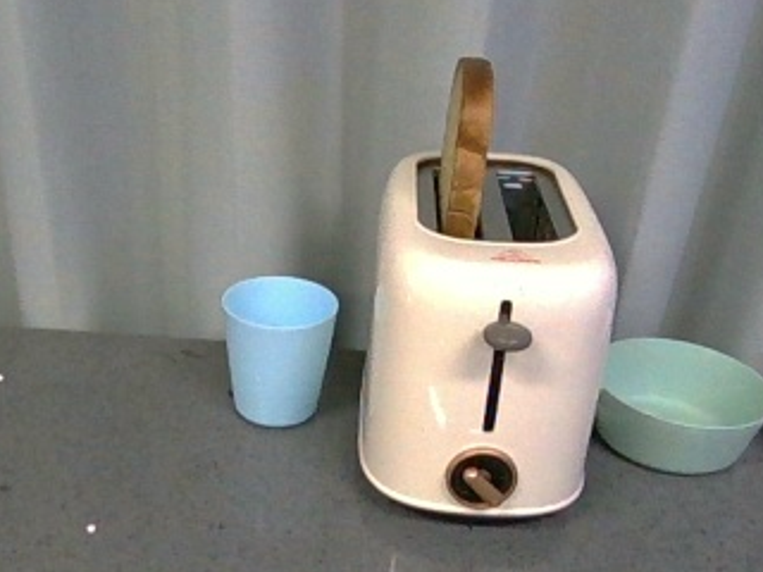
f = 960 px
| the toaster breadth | 12.5 centimetres. |
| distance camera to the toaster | 47.9 centimetres. |
